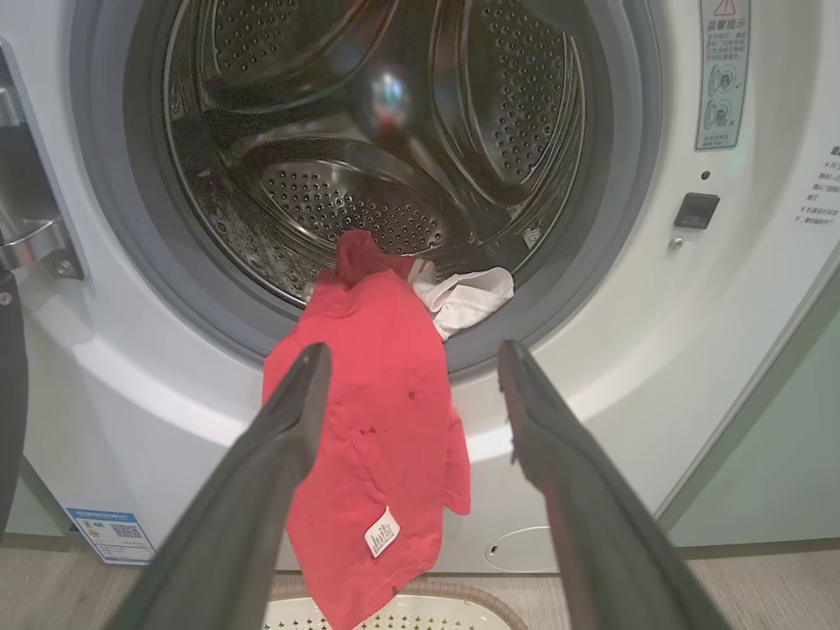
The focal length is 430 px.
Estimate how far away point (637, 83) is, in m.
0.22
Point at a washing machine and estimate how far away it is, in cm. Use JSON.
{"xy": [640, 150], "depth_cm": 24.4}
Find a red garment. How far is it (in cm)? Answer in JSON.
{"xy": [391, 458], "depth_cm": 34.0}
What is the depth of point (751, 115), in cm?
23.4
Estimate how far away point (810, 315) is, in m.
0.32
